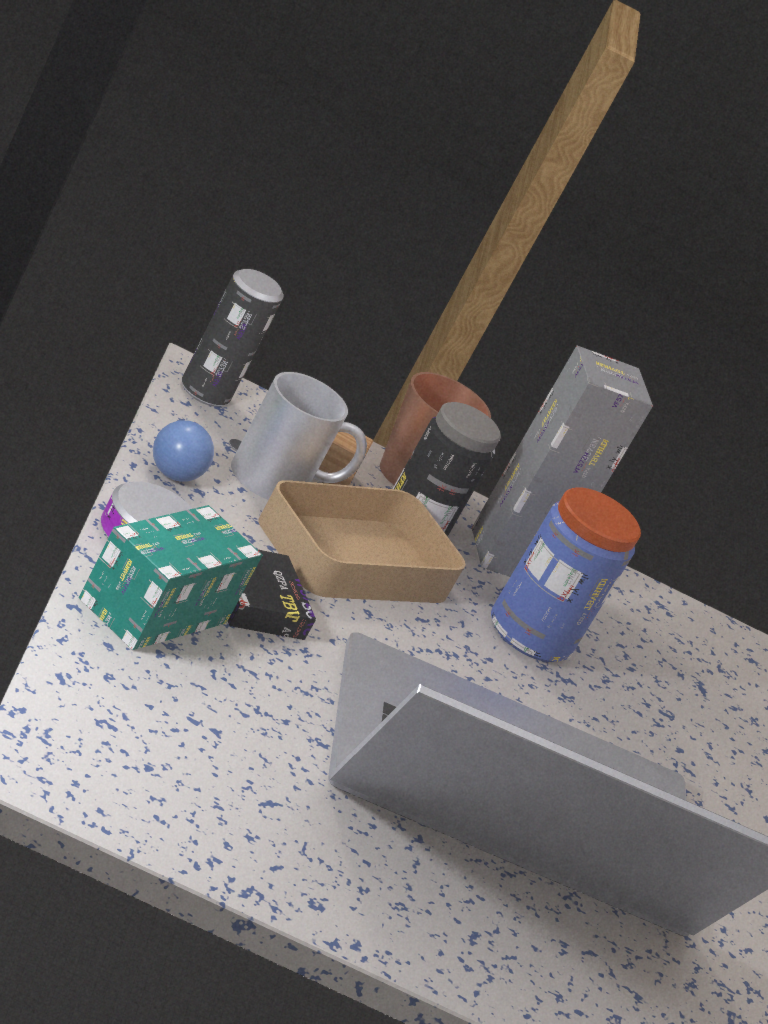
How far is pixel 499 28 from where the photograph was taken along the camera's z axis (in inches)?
224.22

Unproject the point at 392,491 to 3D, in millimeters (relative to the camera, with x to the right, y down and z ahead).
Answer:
(8, -20, 2634)

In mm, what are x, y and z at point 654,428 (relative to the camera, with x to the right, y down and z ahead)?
(521, -161, 5282)

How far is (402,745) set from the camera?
2159 mm

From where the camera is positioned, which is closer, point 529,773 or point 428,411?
point 529,773

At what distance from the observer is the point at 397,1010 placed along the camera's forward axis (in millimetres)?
2092

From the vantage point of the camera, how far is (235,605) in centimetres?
237.6

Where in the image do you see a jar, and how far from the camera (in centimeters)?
(565, 575), 252.8 centimeters

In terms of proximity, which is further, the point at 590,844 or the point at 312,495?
the point at 312,495

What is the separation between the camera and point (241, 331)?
2.65m

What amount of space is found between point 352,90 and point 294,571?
349.5 centimetres

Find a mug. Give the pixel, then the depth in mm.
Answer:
(294, 436), 2561 mm

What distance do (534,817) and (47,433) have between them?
2.17m

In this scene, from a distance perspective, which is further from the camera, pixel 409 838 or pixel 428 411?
pixel 428 411

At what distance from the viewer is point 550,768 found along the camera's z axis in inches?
83.41

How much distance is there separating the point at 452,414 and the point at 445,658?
25.9 cm

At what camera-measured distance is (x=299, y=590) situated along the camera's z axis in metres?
2.44

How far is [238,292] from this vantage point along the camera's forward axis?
2.63m

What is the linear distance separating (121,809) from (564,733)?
51.6 centimetres
